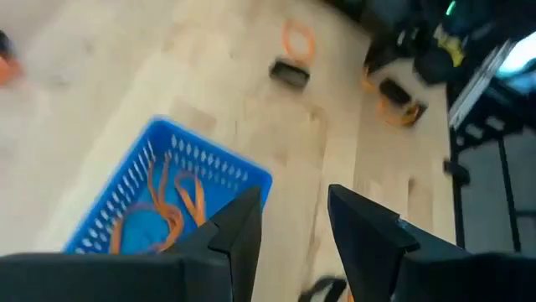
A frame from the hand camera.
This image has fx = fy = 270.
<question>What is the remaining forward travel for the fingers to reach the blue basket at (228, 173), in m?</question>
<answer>0.138</answer>
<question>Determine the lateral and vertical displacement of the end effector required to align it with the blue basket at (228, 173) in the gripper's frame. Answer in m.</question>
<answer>left 0.050, down 0.049</answer>
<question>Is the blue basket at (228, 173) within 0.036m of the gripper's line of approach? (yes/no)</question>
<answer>No.</answer>
